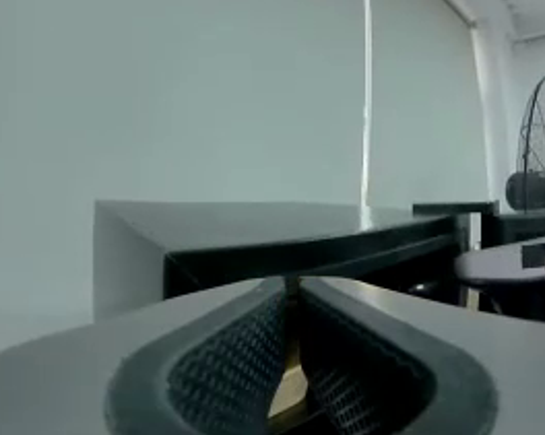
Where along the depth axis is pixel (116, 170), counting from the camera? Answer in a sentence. I'd estimate 28.7 in.
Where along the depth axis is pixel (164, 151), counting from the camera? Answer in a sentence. I'd estimate 31.3 in.
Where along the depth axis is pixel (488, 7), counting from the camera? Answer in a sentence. I'd estimate 73.1 in.
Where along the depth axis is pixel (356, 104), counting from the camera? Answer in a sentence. I'd estimate 48.7 in.
